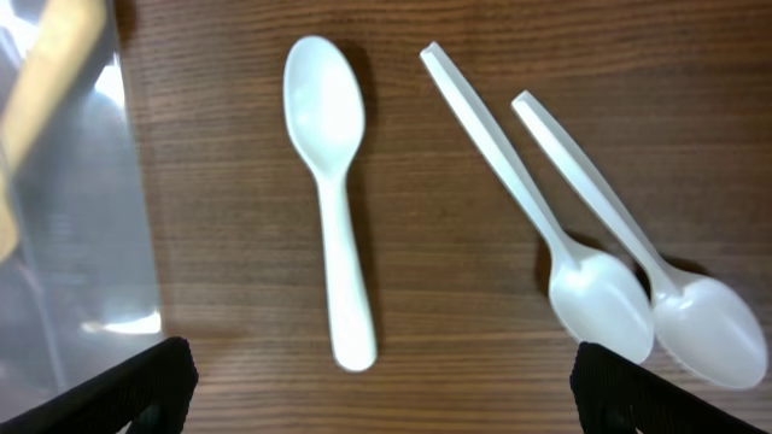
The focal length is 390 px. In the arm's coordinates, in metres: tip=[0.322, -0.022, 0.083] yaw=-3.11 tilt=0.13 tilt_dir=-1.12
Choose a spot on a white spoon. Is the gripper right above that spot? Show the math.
White spoon: at (598, 300)
Going straight down, the gripper lands at: (394, 229)
Offset right in the image ≈ 0.093 m
Offset up in the image ≈ -0.027 m
Image right, in the arm's axes = (cos(yaw), sin(yaw)) = (cos(-3.11), sin(-3.11)) = (-1.000, -0.032)
Image up, in the arm's axes = (-sin(yaw), cos(yaw)) = (0.032, -1.000)
Move = offset right × image right + offset up × image up = 0.093 × (-1.000, -0.032) + (-0.027) × (0.032, -1.000) = (-0.094, 0.024) m
New position = tip + move = (0.322, -0.022) + (-0.094, 0.024) = (0.228, 0.002) m
Length of the move = √((-0.094)² + 0.024²) = 0.097 m
Lined up (within 0.02 m)? 0.097 ≥ 0.02, so no
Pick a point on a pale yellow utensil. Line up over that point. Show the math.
Pale yellow utensil: at (74, 18)
Going straight down, the gripper lands at: (394, 229)
Offset right in the image ≈ -0.128 m
Offset up in the image ≈ 0.090 m
Image right, in the arm's axes = (cos(yaw), sin(yaw)) = (cos(-3.11), sin(-3.11)) = (-1.000, -0.032)
Image up, in the arm's axes = (-sin(yaw), cos(yaw)) = (0.032, -1.000)
Move = offset right × image right + offset up × image up = -0.128 × (-1.000, -0.032) + 0.090 × (0.032, -1.000) = (0.131, -0.086) m
New position = tip + move = (0.322, -0.022) + (0.131, -0.086) = (0.453, -0.108) m
Length of the move = √(0.131² + (-0.086)²) = 0.157 m
Lined up before moving (within 0.02 m)? 0.157 ≥ 0.02, so no
